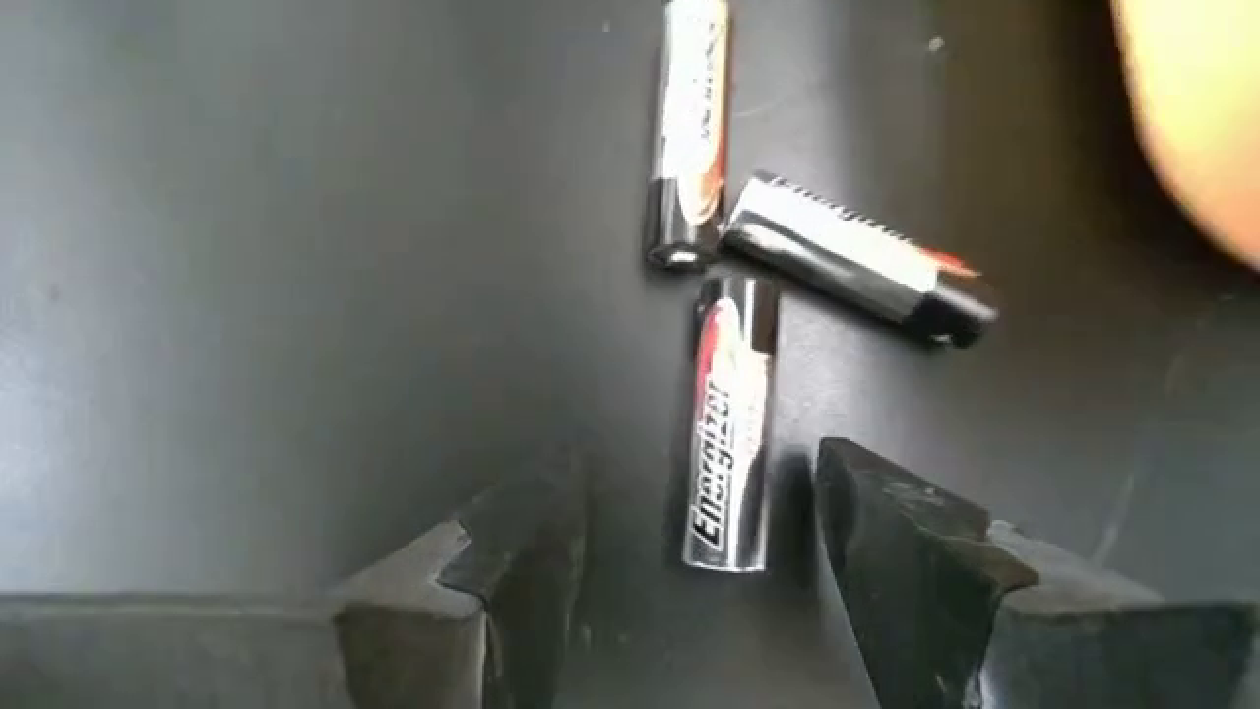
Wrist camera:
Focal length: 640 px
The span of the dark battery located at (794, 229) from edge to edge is 1.4 cm.
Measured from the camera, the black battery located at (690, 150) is 11.0 cm away.
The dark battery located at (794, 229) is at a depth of 10.9 cm.
